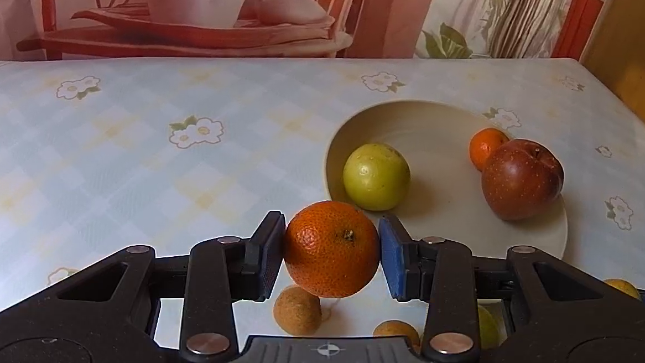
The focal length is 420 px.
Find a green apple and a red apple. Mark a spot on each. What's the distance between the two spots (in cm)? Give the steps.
Green apple: pixel (375, 170), depth ≈ 27.0 cm
Red apple: pixel (523, 177), depth ≈ 26.5 cm
Offset in the image plane ≈ 10.5 cm
Depth offset = 27.0 - 26.5 = 0.5 cm
Total distance = √(offset in the image plane² + depth offset²) = √(10.5² + 0.5²) = 10.5 cm
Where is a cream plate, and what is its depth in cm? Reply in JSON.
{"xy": [446, 205], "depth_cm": 30.4}
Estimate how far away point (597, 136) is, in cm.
42.4
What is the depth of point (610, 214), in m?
0.326
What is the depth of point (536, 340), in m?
0.056
